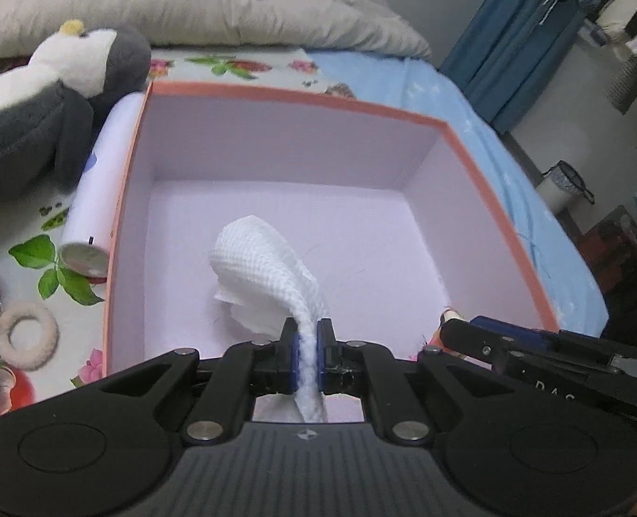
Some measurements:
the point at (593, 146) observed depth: 58.5 inches
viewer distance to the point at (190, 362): 3.4 inches
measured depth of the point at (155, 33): 16.3 inches
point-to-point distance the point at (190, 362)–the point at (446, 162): 13.7 inches
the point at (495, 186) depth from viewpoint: 21.2 inches
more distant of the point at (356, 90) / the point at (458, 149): the point at (356, 90)
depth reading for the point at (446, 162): 14.1 inches
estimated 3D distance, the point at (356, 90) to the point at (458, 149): 11.1 inches
